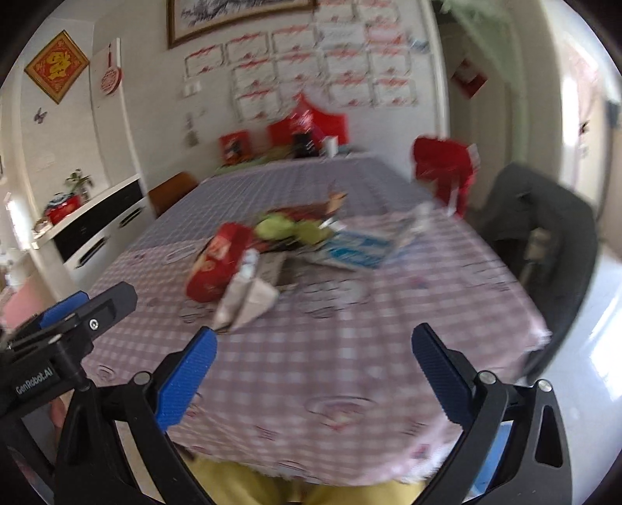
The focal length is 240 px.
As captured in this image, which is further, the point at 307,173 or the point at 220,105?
the point at 220,105

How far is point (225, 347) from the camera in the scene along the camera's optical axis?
0.24 metres

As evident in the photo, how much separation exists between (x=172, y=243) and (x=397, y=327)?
504 millimetres

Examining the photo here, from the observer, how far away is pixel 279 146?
1.13 meters

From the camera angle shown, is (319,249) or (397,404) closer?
(397,404)

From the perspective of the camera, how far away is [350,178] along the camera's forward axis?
2.272 feet

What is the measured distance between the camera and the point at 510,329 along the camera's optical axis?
0.19m

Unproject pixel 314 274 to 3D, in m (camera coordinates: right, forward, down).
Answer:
(0.002, 0.326, 0.020)

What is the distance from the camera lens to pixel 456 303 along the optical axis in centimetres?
24.1

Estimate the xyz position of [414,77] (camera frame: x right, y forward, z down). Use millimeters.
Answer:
(631, 1061, -1138)

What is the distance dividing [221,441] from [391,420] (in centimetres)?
15.5

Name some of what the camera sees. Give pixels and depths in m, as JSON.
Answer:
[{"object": "red snack bag", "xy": [216, 266], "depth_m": 0.296}, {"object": "crumpled silver wrapper", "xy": [245, 299], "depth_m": 0.243}, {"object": "blue-and-white packet", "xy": [356, 253], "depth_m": 0.344}]

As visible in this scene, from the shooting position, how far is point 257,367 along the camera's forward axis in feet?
0.70

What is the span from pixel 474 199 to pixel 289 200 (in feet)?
7.44

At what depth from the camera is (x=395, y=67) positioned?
1.03 metres

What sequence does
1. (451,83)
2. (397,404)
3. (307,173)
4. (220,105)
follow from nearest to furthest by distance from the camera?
1. (397,404)
2. (307,173)
3. (220,105)
4. (451,83)

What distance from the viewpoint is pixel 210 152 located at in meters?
1.30

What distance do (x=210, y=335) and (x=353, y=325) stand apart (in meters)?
0.17
